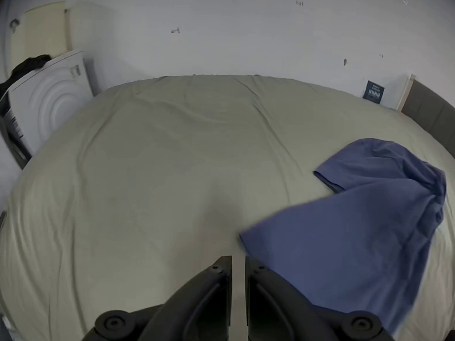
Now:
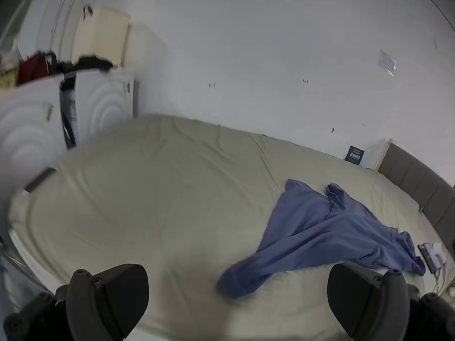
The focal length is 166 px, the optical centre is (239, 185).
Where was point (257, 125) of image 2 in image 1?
[246, 66]
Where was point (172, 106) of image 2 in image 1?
[134, 70]
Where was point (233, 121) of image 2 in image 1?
[212, 66]
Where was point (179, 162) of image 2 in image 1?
[118, 153]
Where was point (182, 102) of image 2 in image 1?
[144, 61]
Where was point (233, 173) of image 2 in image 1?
[205, 151]
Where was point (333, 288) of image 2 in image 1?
on the gripper
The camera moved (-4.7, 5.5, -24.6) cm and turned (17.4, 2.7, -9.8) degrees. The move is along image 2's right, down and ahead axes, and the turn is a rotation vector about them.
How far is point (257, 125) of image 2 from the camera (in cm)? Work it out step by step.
Match in image 1: (246, 66)
Lens distortion: too large to triangulate
Estimated depth: about 114.2 cm
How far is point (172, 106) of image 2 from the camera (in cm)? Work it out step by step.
Match in image 1: (134, 70)
Lens distortion: too large to triangulate
Estimated depth: about 111.4 cm
